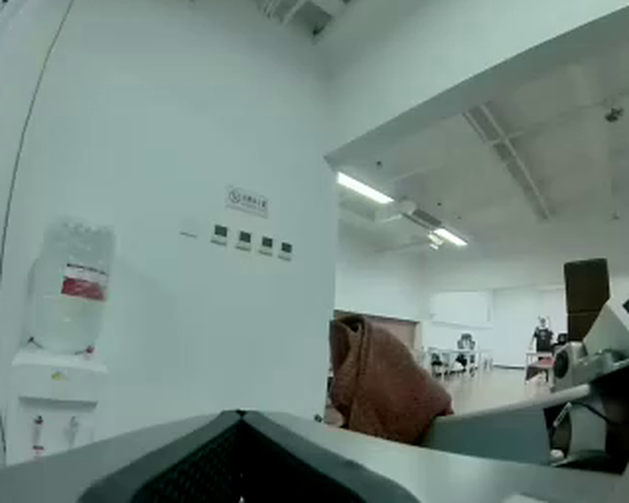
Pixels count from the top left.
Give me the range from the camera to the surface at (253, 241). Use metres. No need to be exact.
1.45
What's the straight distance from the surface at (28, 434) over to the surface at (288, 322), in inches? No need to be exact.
49
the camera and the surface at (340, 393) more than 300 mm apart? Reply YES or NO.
NO
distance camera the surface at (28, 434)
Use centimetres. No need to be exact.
51
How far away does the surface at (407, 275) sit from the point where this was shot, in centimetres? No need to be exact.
603
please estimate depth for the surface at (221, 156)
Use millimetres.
1402
